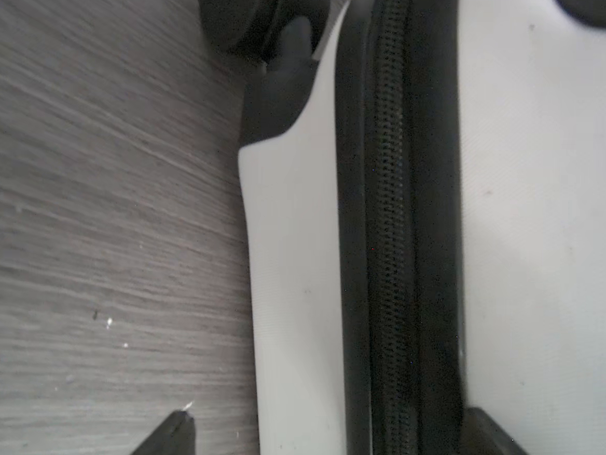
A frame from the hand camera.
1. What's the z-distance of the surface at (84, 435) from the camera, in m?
About 0.154 m.
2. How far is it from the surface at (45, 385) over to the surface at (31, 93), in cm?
~10.9 cm
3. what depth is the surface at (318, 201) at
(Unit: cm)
Looks like 13.5 cm.
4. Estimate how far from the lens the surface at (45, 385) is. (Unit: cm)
I'd estimate 14.5 cm.
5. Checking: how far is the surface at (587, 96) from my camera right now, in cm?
7.4 cm from the camera.
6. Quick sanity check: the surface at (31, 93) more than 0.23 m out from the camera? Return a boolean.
false
